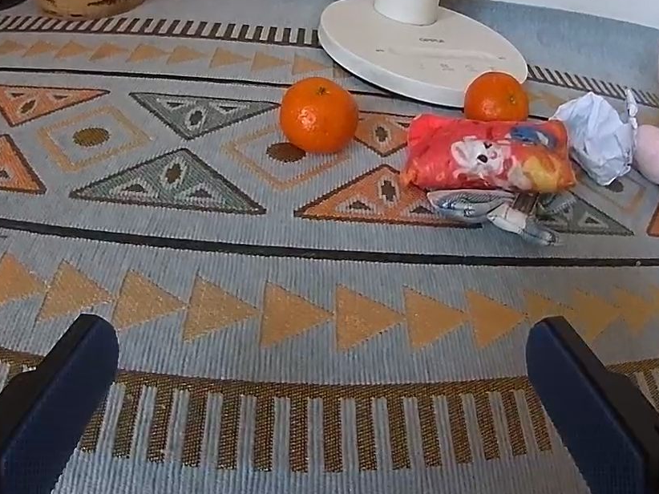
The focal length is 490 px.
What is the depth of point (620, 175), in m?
0.26
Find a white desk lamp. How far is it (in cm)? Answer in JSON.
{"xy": [396, 38], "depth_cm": 33.5}
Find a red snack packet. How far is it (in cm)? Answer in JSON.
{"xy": [450, 153], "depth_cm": 22.4}
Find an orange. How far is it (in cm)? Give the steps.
Position in the image: (316, 114)
Endpoints: (280, 106), (357, 125)
Size in the image = sqrt((357 - 280)^2 + (125 - 106)^2) = 79 px
True size: about 3.7 cm
Depth = focal length * true size / size in the image = 490 * 3.7 / 79 = 22.9 cm
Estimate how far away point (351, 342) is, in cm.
16.7
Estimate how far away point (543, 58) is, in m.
0.40
